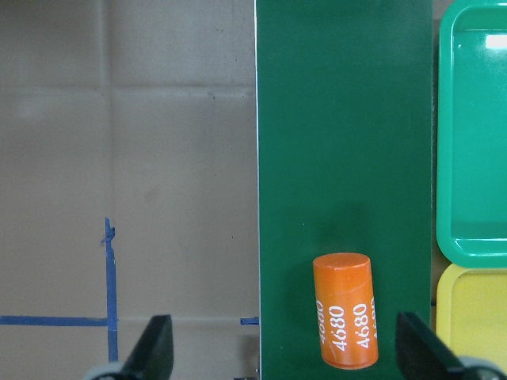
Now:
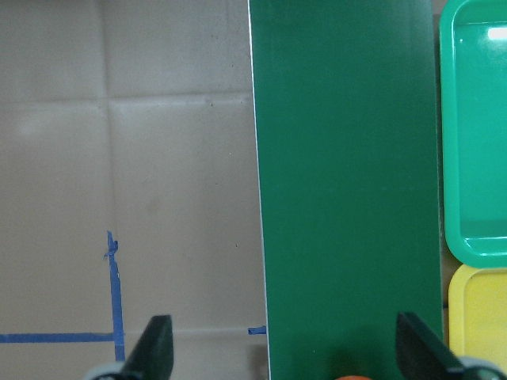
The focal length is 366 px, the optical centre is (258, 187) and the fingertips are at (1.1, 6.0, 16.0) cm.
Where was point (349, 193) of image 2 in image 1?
[345, 192]
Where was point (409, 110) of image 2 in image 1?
[406, 111]
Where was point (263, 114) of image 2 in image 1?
[265, 109]
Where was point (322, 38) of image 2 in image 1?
[325, 36]
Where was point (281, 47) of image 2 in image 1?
[286, 43]
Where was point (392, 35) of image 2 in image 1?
[393, 37]
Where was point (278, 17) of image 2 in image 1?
[284, 14]
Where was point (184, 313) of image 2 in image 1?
[178, 301]
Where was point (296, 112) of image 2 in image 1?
[298, 108]
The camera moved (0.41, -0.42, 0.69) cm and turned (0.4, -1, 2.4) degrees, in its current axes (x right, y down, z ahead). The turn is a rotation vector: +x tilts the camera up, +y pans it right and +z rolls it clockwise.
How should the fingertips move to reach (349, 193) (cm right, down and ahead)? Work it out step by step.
Same point in image 1: (345, 192)
Lens distortion: small
Corrected for the turn = (345, 192) rotated by (-0.4, 1, -2.4) degrees = (352, 191)
Disparity in x = 352 - 349 = 3 px, too small to triangulate
Depth by eye ~ 30.6 cm
Right of the camera = (x - centre x) * depth / focal length = (349 - 258) * 30.6 / 366 = 7.6 cm
Down from the camera = (y - centre y) * depth / focal length = (193 - 187) * 30.6 / 366 = 0.5 cm
Offset = (right, down, depth) - fingertips = (7.6, 0.5, 30.6) - (1.1, 6.0, 16.0) = (6.5, -5.5, 14.6) cm
Would closing now pinch that exact spot? no
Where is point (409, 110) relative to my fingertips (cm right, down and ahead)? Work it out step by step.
Same point in image 1: (406, 111)
Lens distortion: small
Corrected for the turn = (406, 111) rotated by (-0.4, 1, -2.4) degrees = (410, 107)
Disparity in y = 107 - 110 = -3 px, too small to triangulate
Depth by eye ~ 30.1 cm
Right of the camera = (x - centre x) * depth / focal length = (409 - 258) * 30.1 / 366 = 12.4 cm
Down from the camera = (y - centre y) * depth / focal length = (110 - 187) * 30.1 / 366 = -6.3 cm
Offset = (right, down, depth) - fingertips = (12.4, -6.3, 30.1) - (1.1, 6.0, 16.0) = (11.3, -12.3, 14.1) cm
Would closing now pinch that exact spot? no
